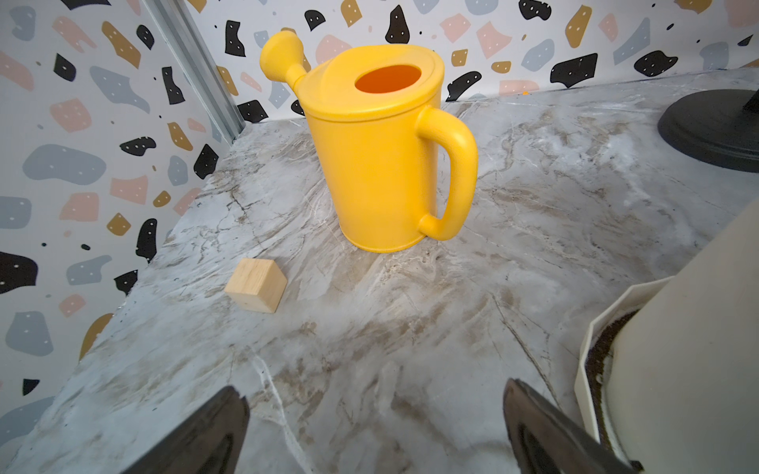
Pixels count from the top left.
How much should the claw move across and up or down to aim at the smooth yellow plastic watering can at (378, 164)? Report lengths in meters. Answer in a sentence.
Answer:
The lateral and vertical move bringing the gripper in line with the smooth yellow plastic watering can is 0.002 m right and 0.055 m up.
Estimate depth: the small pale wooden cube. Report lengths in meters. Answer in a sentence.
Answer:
From the viewpoint of this photo, the small pale wooden cube is 0.196 m away.
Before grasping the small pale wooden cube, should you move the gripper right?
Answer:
No
